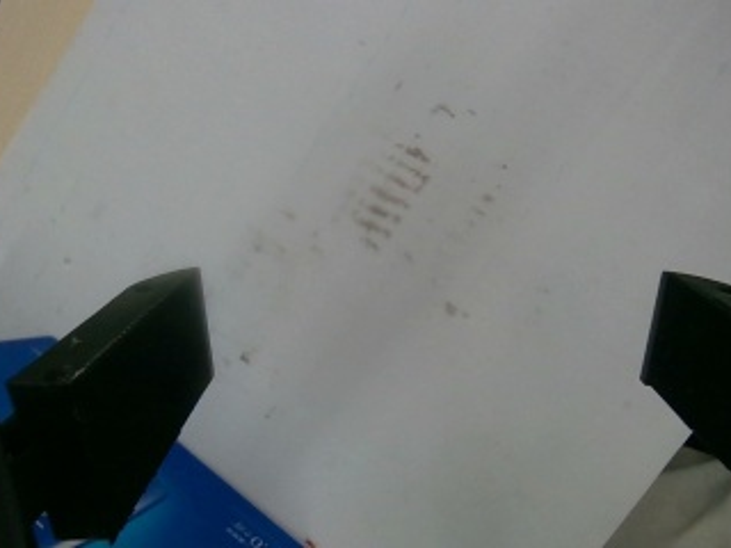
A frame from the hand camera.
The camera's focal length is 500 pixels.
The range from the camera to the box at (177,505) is 30.6 cm.
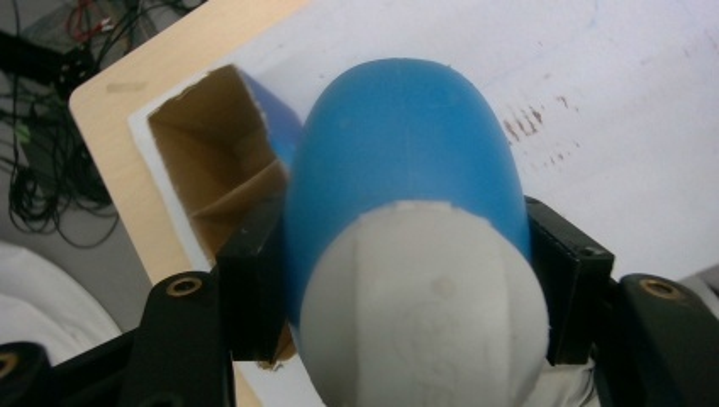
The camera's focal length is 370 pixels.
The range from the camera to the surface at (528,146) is 43.2 cm.
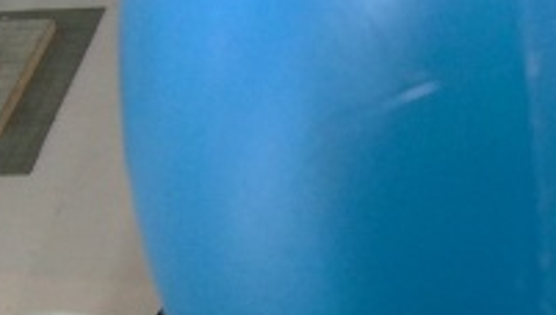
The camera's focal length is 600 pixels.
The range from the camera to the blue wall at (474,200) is 4.5 cm.
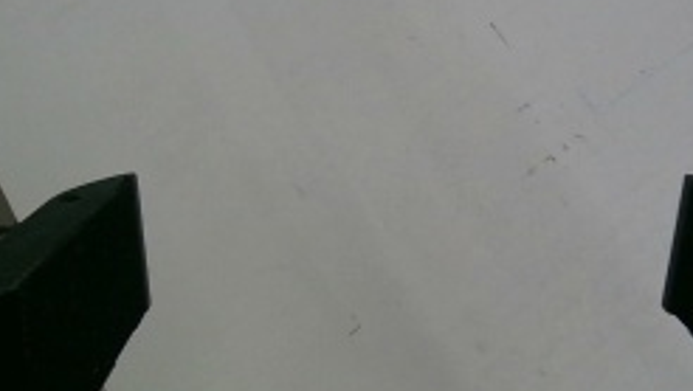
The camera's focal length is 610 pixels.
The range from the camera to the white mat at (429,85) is 29.1 cm.
